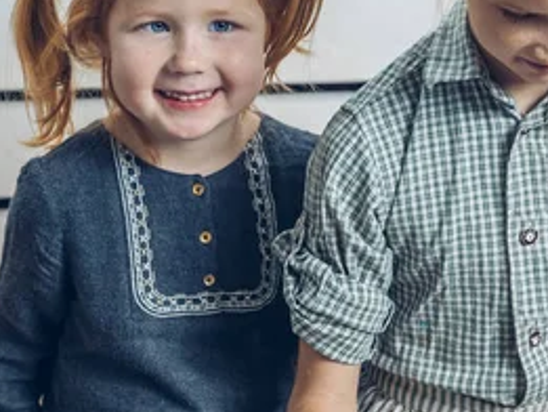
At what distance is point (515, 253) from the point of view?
143cm

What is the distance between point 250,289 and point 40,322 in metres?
0.21

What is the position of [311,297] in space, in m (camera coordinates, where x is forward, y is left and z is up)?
(1.42, -0.03, -0.08)

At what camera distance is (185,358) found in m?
1.56

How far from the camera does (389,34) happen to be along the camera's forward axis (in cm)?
222

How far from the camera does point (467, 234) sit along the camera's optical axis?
4.70 ft

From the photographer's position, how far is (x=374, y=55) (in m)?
2.23

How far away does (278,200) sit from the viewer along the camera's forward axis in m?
1.59

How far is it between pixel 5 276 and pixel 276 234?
10.4 inches

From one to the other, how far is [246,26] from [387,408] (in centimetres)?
37

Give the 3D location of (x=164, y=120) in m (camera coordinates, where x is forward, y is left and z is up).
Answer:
(1.49, 0.10, 0.08)

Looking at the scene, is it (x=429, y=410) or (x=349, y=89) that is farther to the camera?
(x=349, y=89)

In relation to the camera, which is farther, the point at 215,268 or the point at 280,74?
the point at 280,74

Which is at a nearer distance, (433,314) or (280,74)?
(433,314)

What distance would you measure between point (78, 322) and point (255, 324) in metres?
0.17

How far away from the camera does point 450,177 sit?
1425 millimetres

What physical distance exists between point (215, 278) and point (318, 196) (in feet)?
0.57

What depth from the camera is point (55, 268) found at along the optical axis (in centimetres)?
155

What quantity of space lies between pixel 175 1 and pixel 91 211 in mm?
222

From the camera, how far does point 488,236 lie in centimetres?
143

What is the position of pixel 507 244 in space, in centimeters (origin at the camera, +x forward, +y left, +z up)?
(143, -20, -3)
